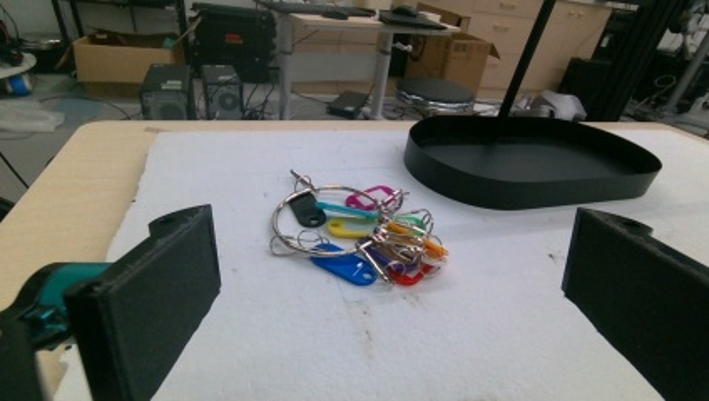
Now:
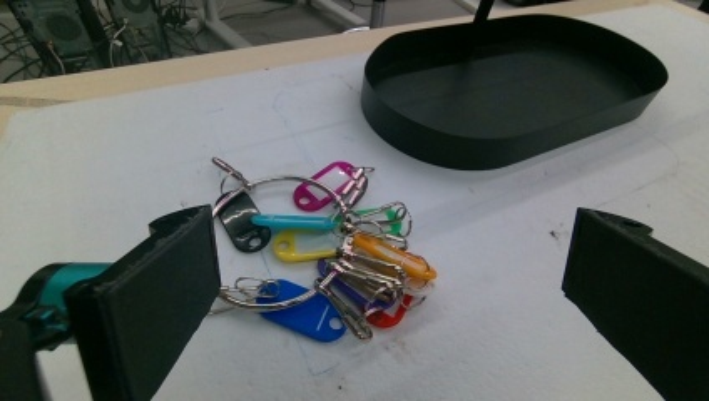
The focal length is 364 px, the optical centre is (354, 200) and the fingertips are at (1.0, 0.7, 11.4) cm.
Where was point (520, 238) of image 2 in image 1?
[522, 253]
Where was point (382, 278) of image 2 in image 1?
[406, 245]
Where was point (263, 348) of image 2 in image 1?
[311, 280]
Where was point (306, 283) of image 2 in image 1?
[349, 247]
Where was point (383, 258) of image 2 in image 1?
[409, 235]
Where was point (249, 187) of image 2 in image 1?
[315, 190]
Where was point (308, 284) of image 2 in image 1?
[351, 247]
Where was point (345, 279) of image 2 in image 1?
[378, 250]
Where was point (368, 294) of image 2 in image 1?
[395, 259]
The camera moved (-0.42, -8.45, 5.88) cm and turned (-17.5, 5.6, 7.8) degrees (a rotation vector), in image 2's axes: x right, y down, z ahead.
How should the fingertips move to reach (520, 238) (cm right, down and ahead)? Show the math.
Match in image 1: (522, 253)
Lens distortion: small
Corrected for the turn = (522, 253) rotated by (17.5, -5.6, -7.8) degrees = (480, 121)
Disparity in y = 121 − 238 = -117 px
Pixels from centre = 121 − 200 = -79 px
Depth = (focal length × move down − pixels from centre × move ahead) / disparity = (364 × (-8.45) − (-79) × 5.88) / (-117) = (-3075.8 − (-464.52)) / (-117) = -2611.28 / (-117) = 22.3 cm
Right of the camera = (x − centre x) × depth / focal length = (520 − 354) × 22.3 / 364 = 10.2 cm
Down from the camera = (y − centre y) × depth / focal length = (238 − 200) × 22.3 / 364 = 2.3 cm
Offset = (right, down, depth) − fingertips = (10.2, 2.3, 22.3) − (1.0, 0.7, 11.4) = (9.2, 1.6, 10.9) cm
Between the fingers? no
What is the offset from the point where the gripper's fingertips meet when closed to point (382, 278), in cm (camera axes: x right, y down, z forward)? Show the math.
Match in image 1: (406, 245)
Lens distortion: small
Corrected for the turn = (406, 245) rotated by (17.5, -5.6, -7.8) degrees = (368, 128)
Disparity in y = 128 − 278 = -150 px
Pixels from centre = 128 − 200 = -72 px
Depth = (focal length × move down − pixels from centre × move ahead) / disparity = (364 × (-8.45) − (-72) × 5.88) / (-150) = (-3075.8 − (-423.36)) / (-150) = -2652.44 / (-150) = 17.7 cm
Right of the camera = (x − centre x) × depth / focal length = (382 − 354) × 17.7 / 364 = 1.4 cm
Down from the camera = (y − centre y) × depth / focal length = (278 − 200) × 17.7 / 364 = 3.8 cm
Offset = (right, down, depth) − fingertips = (1.4, 3.8, 17.7) − (1.0, 0.7, 11.4) = (0.4, 3.1, 6.3) cm
Between the fingers? no
